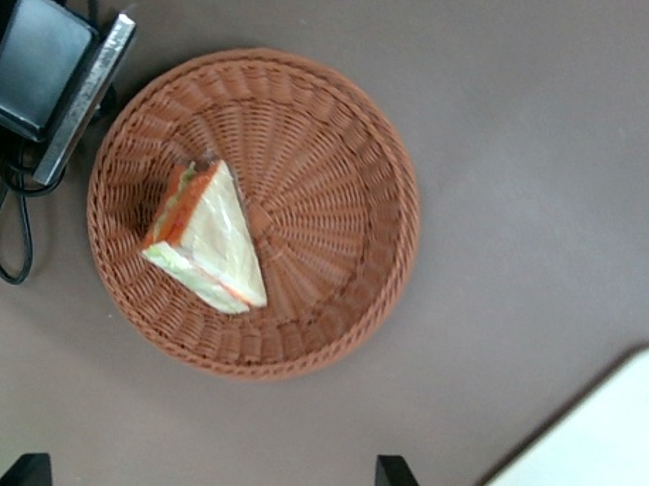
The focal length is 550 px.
When it comes to actual width, the wider of the round reddish-brown wicker basket seen at 322,166 and the sandwich seen at 196,240 is the round reddish-brown wicker basket.
If the sandwich seen at 196,240 were picked up and set down at the round reddish-brown wicker basket seen at 322,166, it would have traveled across the image to the right.
The vertical direction in the picture that takes the round reddish-brown wicker basket seen at 322,166 to the sandwich seen at 196,240 is down.
